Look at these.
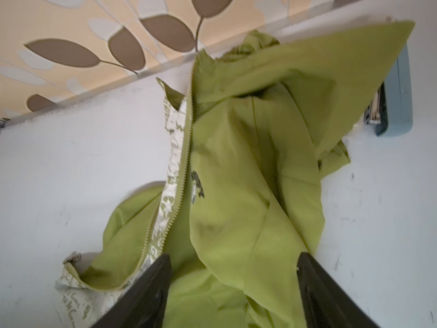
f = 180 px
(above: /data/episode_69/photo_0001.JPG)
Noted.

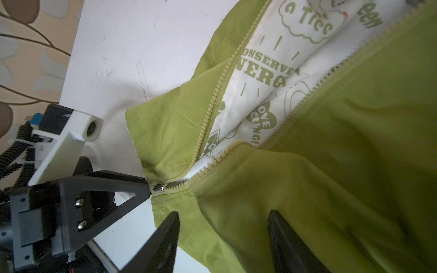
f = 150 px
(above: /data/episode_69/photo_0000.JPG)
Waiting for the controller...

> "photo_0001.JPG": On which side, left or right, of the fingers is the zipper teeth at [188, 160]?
left
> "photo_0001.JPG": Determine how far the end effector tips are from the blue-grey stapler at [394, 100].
0.264 meters
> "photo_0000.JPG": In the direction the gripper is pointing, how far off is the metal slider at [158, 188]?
0.089 meters
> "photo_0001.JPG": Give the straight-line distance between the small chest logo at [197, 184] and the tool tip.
0.144 meters
